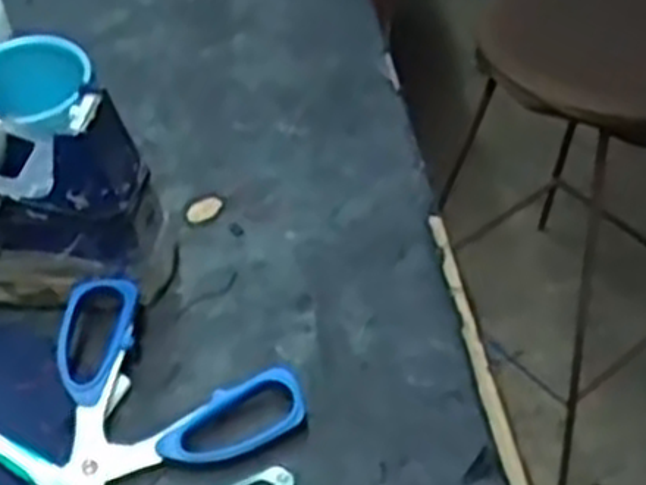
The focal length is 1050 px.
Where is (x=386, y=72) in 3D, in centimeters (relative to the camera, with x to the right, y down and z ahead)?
(4.4, -11.7, 72.7)

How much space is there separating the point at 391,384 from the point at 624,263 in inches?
43.59

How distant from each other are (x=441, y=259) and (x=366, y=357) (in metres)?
0.09

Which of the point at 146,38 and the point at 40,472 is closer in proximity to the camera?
the point at 40,472

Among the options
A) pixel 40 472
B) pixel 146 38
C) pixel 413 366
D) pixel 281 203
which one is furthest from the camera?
pixel 146 38

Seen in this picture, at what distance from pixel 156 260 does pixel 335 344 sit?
113mm

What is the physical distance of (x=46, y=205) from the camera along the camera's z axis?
1.792 ft

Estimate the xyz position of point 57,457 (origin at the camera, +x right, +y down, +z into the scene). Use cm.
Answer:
(-13.0, 10.6, 51.1)

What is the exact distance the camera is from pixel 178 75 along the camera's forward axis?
0.74 m

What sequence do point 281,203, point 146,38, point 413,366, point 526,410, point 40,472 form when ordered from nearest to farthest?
point 40,472 → point 413,366 → point 281,203 → point 146,38 → point 526,410

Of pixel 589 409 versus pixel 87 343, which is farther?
pixel 589 409

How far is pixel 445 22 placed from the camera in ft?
7.23

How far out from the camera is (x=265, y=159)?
2.211 ft

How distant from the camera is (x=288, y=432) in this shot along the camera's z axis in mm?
526

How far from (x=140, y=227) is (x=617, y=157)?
1.01 m

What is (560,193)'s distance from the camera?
5.529 feet

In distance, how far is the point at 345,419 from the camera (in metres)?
0.53

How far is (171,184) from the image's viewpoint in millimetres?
676

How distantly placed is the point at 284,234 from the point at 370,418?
145 mm

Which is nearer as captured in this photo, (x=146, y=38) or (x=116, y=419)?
(x=116, y=419)

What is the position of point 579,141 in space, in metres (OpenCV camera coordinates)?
(0.393, -0.154, 1.608)

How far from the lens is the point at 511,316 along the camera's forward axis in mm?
1624

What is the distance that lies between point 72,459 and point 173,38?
36.0 centimetres
